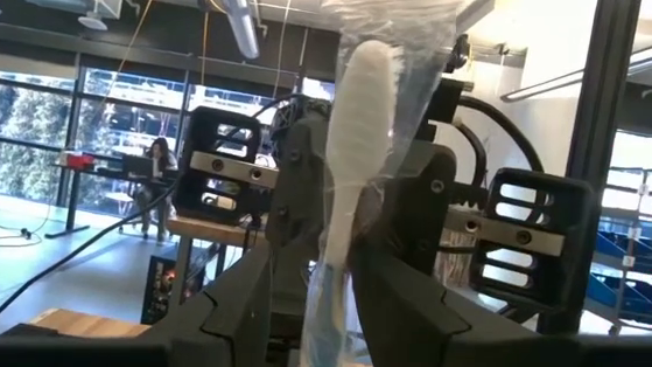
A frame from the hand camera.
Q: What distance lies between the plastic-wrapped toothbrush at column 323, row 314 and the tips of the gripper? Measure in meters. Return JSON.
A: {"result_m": 0.018}
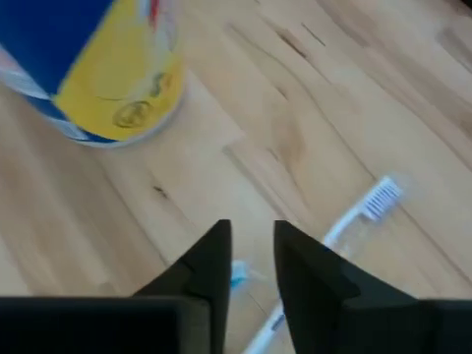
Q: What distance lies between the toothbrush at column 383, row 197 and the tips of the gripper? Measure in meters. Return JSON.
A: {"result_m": 0.138}
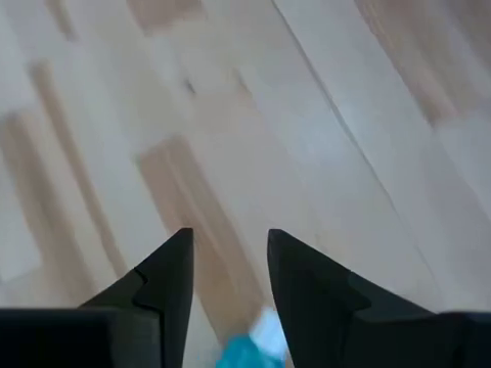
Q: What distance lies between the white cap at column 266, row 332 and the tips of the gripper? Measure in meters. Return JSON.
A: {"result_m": 0.121}
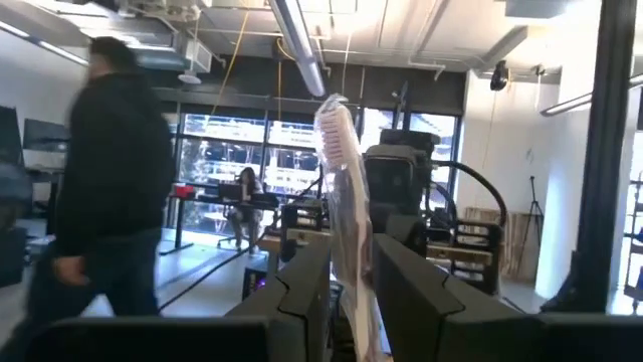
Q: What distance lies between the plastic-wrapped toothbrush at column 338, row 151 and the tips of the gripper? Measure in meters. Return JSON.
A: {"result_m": 0.062}
